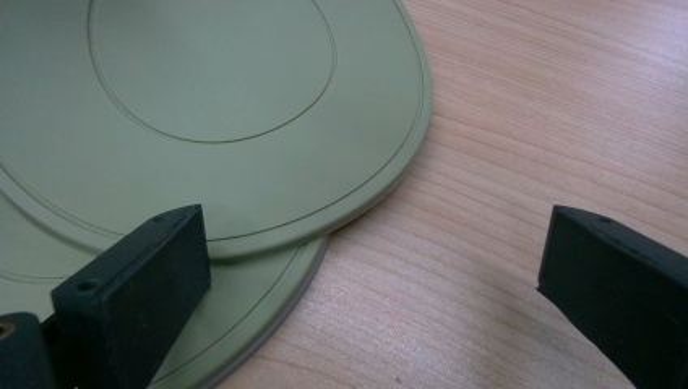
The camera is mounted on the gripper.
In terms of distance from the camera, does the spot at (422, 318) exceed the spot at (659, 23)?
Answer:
no
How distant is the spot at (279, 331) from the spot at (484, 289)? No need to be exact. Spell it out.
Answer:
six centimetres
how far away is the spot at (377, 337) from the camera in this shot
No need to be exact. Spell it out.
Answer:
ten centimetres
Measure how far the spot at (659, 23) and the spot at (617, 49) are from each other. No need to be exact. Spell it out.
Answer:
four centimetres
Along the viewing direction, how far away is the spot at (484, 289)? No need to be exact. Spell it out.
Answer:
eleven centimetres
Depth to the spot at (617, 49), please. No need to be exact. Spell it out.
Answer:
seventeen centimetres
